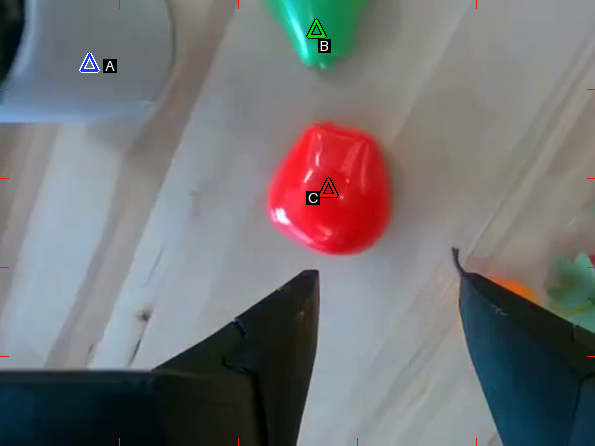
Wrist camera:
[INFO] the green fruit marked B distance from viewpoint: 6.2 inches
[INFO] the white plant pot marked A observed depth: 5.3 inches
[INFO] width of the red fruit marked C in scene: 2.1 inches
